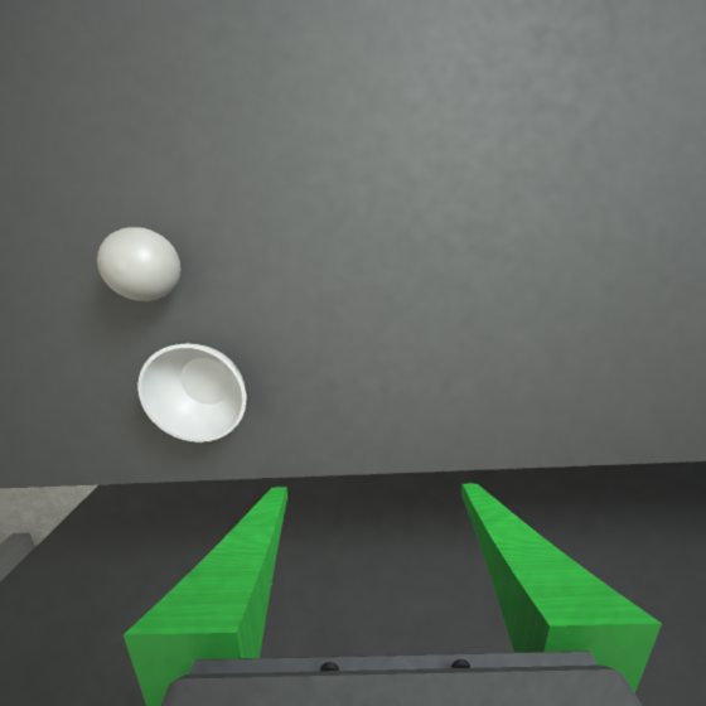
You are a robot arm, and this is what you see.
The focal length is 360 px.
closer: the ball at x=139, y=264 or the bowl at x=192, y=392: ball
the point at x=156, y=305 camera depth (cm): 32.5
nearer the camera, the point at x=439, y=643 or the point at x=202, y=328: point at x=202, y=328
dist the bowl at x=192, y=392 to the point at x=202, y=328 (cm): 6.5
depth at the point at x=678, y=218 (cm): 30.3
